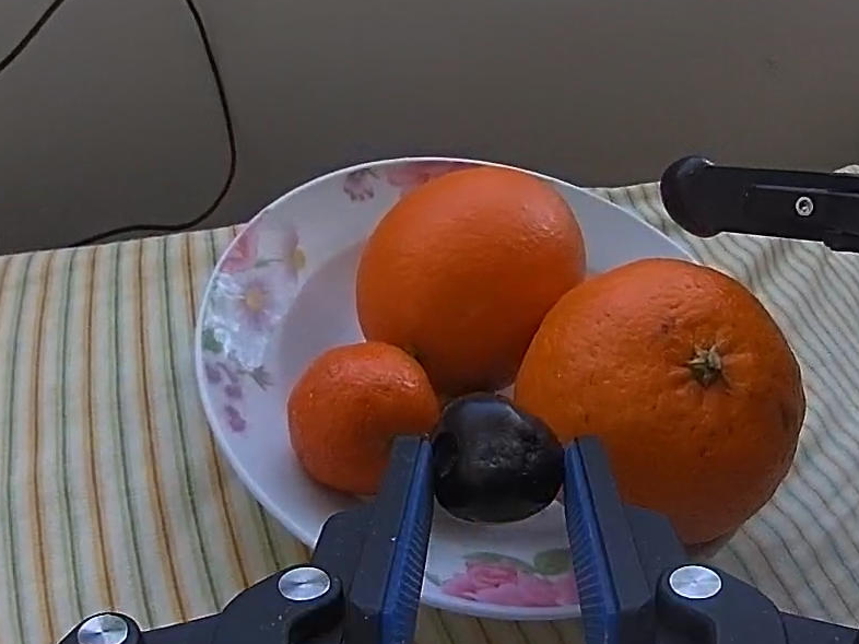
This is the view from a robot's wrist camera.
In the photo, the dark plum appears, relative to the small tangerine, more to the right.
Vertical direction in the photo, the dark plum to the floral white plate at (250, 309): up.
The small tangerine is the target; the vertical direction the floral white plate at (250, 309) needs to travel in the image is down.
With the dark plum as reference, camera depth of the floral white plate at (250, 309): farther.
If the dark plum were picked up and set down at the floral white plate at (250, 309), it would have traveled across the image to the left.
